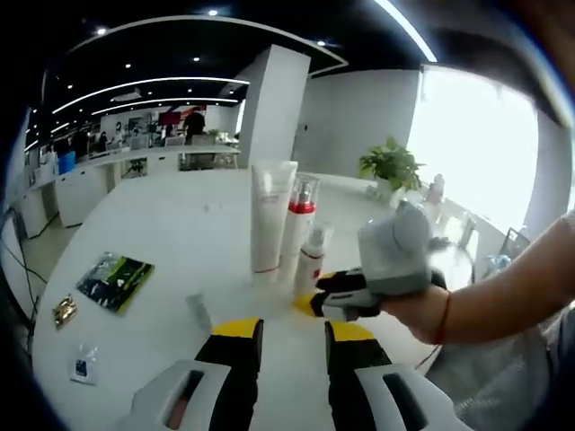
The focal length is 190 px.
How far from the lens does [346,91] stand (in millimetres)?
2276

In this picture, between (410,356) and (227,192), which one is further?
(227,192)

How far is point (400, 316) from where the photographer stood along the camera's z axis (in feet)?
0.52

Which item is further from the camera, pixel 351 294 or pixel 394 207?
pixel 394 207

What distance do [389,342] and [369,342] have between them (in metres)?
0.20

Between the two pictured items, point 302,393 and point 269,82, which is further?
point 269,82

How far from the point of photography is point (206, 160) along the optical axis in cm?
266.1

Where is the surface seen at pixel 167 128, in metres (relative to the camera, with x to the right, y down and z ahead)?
(-2.863, -2.328, 3.065)

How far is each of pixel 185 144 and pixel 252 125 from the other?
1.34 metres

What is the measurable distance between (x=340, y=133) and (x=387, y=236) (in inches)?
114.14

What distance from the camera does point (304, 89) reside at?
2290 mm

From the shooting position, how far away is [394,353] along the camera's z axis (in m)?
0.20

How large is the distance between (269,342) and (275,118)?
2822 millimetres

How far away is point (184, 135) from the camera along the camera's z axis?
8.688 feet

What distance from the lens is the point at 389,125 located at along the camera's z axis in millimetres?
1967

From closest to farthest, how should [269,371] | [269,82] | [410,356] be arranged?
[269,371]
[410,356]
[269,82]

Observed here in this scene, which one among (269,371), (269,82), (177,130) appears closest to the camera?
(269,371)

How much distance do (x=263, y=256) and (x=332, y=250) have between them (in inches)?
7.99

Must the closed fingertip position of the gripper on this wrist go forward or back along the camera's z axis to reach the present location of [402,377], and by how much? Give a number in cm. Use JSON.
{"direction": "back", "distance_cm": 7.7}

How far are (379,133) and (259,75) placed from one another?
6.301 feet

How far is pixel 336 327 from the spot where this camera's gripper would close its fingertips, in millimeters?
38

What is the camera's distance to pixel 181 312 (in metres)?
0.21

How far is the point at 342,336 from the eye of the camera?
8.7 centimetres

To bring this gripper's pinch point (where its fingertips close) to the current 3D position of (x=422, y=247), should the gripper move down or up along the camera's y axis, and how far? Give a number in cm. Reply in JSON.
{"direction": "up", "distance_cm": 3.8}

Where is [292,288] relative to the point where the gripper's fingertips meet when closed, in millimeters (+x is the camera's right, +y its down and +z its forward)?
(-2, 39, 169)

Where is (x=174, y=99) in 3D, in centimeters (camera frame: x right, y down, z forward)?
(-311.1, -344.6, 323.2)

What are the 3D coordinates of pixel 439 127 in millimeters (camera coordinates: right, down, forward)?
(1742, -1272, 1515)
